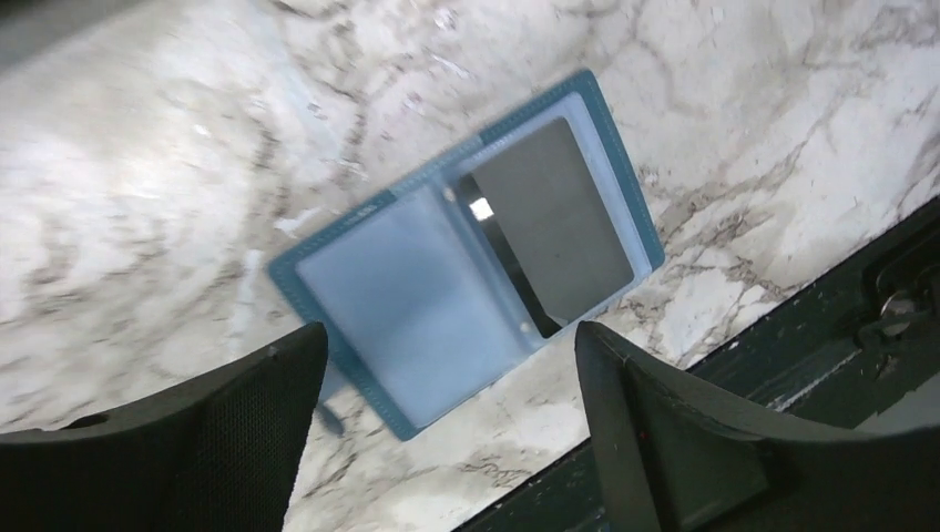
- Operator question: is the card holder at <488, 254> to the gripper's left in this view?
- Nope.
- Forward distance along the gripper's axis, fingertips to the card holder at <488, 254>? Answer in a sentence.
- The along-axis distance from the fingertips to the card holder at <488, 254> works out to 2.2 inches.
